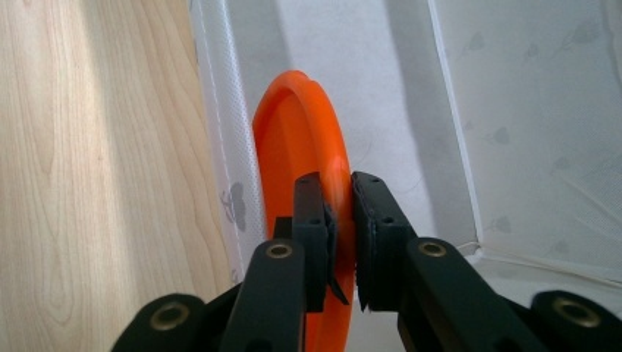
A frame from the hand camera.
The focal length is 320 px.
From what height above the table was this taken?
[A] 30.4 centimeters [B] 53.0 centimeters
[A]
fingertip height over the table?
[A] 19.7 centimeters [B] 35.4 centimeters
[A]
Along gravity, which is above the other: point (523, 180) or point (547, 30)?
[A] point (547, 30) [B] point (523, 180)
[A]
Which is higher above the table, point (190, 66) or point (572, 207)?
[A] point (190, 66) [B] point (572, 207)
[B]
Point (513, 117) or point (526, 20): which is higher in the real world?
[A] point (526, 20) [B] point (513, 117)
[A]
